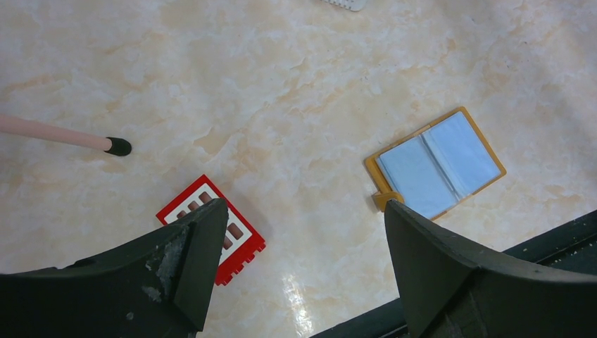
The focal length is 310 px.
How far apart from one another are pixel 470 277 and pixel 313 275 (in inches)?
11.30

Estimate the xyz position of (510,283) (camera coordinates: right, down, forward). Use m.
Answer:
(0.039, 0.022, 0.057)

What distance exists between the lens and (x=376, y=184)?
369 millimetres

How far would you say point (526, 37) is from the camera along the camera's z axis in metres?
0.438

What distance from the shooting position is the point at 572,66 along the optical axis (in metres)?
0.436

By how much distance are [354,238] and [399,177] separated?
9.1 cm

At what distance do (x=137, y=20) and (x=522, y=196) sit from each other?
1.763 ft

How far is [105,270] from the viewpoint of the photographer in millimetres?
64

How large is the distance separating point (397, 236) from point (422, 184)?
0.260 meters

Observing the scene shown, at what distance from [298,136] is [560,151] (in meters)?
0.356

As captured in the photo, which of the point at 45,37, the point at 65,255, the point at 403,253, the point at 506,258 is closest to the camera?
the point at 506,258

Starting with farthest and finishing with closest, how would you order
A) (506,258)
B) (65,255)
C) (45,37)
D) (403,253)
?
1. (45,37)
2. (65,255)
3. (403,253)
4. (506,258)

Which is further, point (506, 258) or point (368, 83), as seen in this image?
point (368, 83)

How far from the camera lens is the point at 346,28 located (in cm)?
40.8

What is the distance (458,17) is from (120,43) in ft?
1.497

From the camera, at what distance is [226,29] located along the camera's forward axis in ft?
1.274

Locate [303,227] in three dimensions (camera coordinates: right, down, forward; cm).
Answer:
(0.0, 6.7, 34.9)

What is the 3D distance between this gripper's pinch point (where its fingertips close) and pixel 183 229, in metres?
0.062

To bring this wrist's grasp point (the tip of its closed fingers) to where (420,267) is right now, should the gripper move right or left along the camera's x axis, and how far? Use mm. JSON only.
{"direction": "right", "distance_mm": 39}

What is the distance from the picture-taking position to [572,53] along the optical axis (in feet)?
1.446

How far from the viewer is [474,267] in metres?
0.070

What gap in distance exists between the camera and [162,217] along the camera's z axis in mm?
304

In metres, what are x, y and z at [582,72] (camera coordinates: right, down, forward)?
(0.404, -0.139, 0.435)

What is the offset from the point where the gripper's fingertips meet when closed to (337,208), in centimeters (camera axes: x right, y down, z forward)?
(4.0, 2.6, 20.9)

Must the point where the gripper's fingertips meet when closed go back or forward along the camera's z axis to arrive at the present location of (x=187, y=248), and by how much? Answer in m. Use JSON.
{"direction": "back", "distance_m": 0.048}

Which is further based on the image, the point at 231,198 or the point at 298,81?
the point at 298,81

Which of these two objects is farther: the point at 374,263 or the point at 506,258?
the point at 374,263
